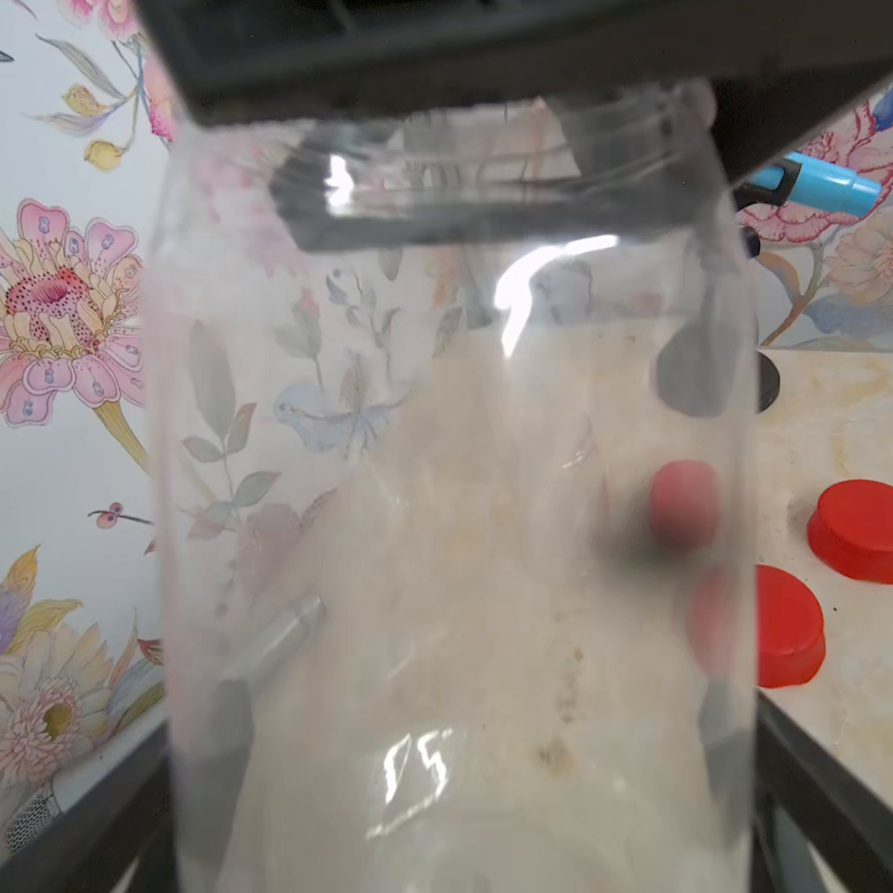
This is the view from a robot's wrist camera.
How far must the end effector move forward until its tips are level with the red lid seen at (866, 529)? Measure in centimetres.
Something like 23.3 centimetres.
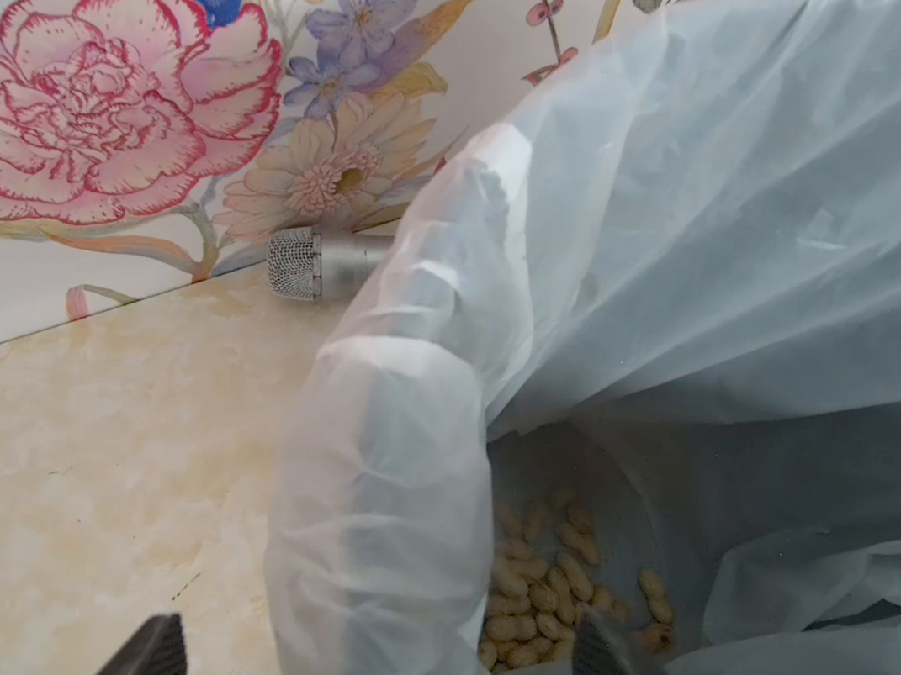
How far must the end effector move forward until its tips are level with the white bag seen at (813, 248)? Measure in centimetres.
Something like 10.3 centimetres.
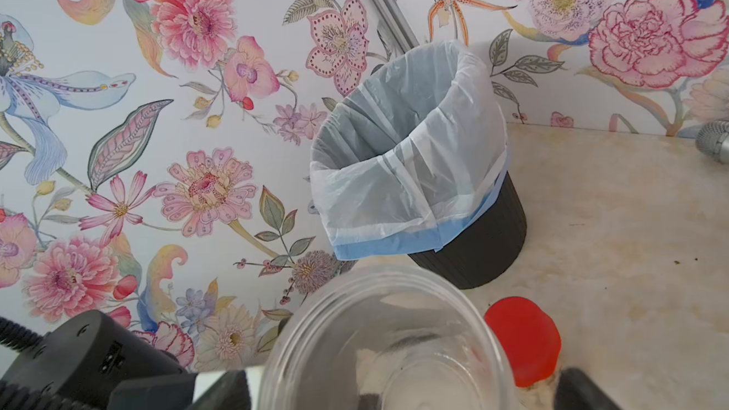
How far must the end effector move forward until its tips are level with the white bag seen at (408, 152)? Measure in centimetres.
Something like 29.0 centimetres.
